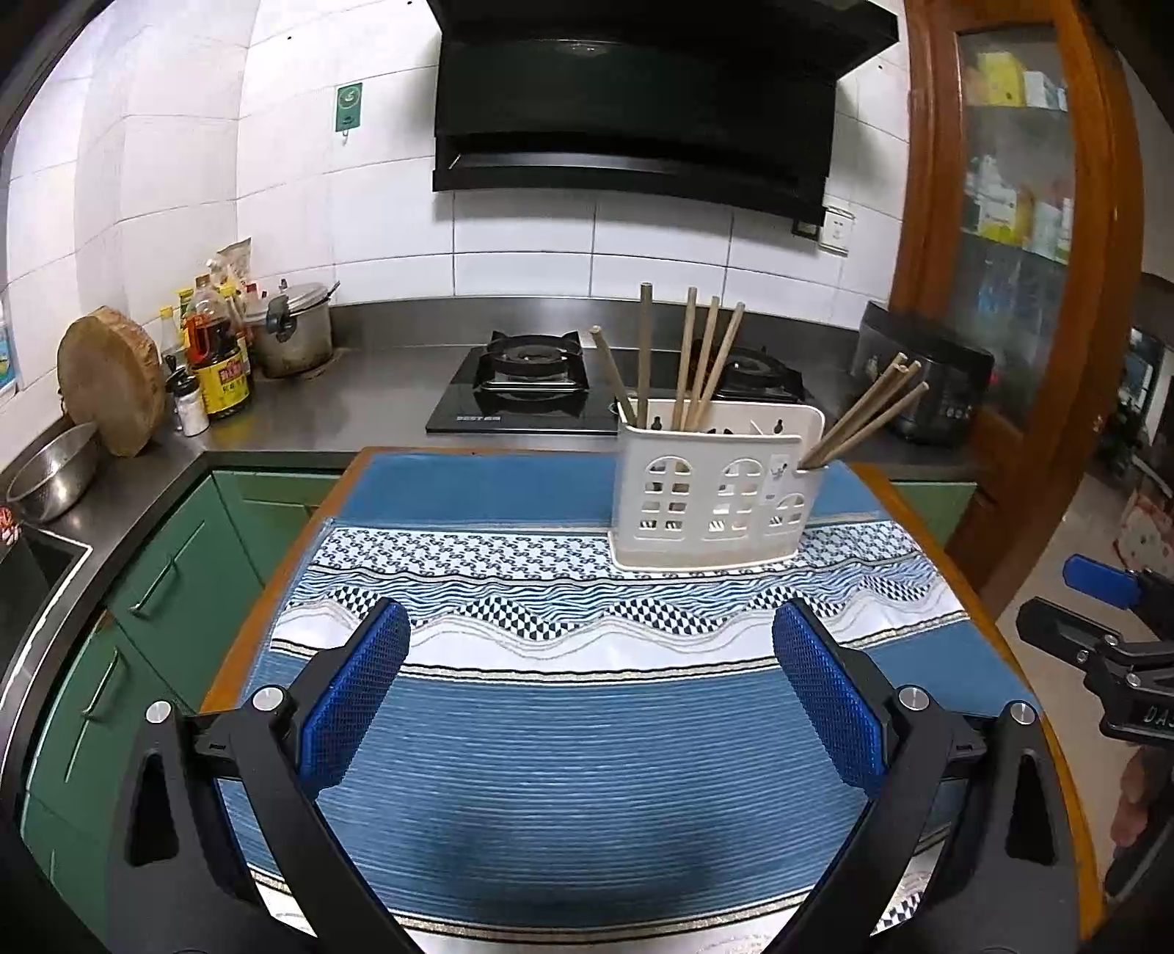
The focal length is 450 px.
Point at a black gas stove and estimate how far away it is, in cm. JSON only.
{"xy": [519, 382], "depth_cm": 80.0}
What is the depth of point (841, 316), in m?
1.057
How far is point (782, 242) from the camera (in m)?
0.951
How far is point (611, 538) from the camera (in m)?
0.433
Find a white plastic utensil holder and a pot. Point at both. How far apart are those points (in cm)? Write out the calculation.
White plastic utensil holder: at (723, 494), depth ≈ 36.7 cm
Pot: at (291, 336), depth ≈ 80.3 cm
Difference in the image plane ≈ 83.5 cm
Depth difference = 80.3 - 36.7 = 43.6 cm
Total distance = √(difference in the image plane² + depth difference²) = √(83.5² + 43.6²) = 94.2 cm
